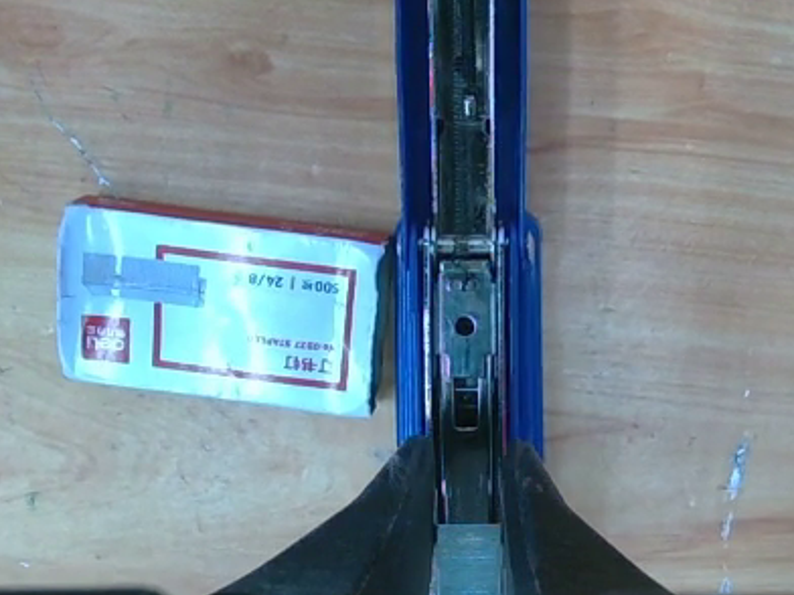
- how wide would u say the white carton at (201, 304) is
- About 39 mm across.
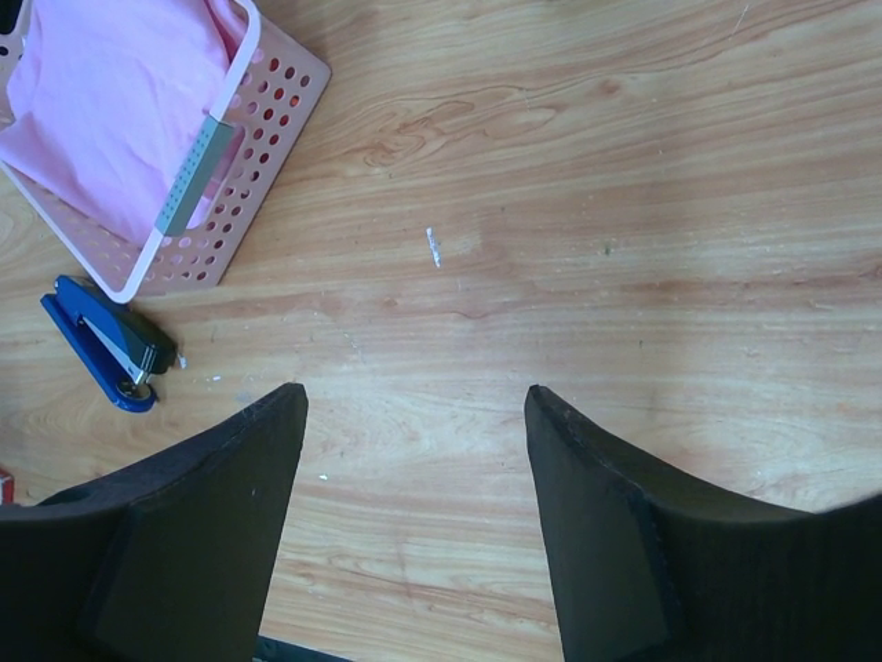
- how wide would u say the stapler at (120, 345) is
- About 59 mm across.
